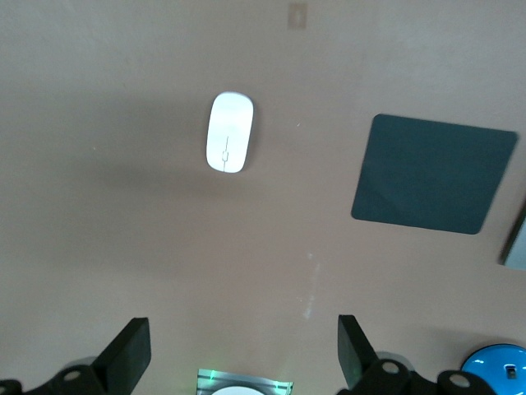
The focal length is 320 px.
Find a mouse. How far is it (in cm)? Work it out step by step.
Position in the image: (233, 107)
Edge pixels: (223, 171), (235, 92)
Apparent size = √((235 - 223)² + (171 - 92)²) = 80 px
True size ≈ 11.2 cm
Distance from the camera = focal length × true size / apparent size = 320 × 11.2 / 80 = 44.8 cm
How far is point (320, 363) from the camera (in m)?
0.618
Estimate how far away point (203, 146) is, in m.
0.469
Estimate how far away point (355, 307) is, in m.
0.563
